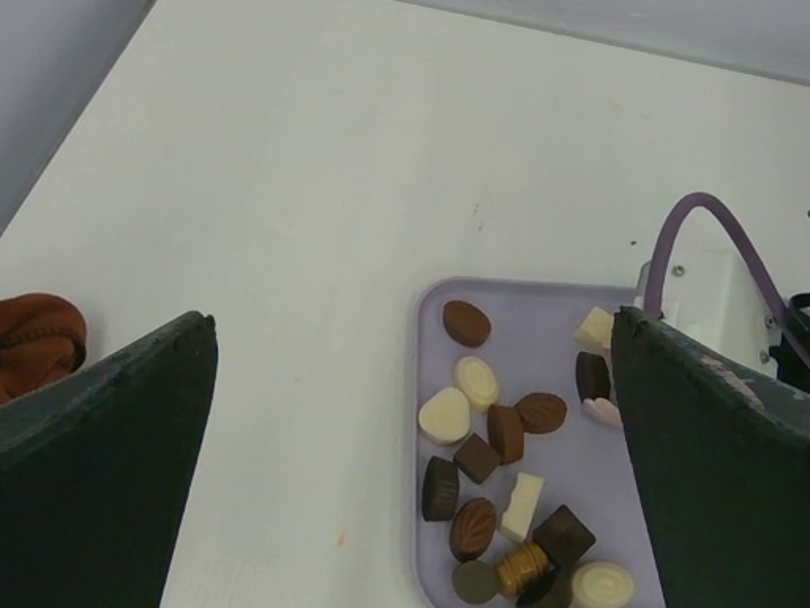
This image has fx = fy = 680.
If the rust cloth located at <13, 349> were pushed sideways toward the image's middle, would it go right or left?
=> right
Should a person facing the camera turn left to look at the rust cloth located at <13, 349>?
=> no
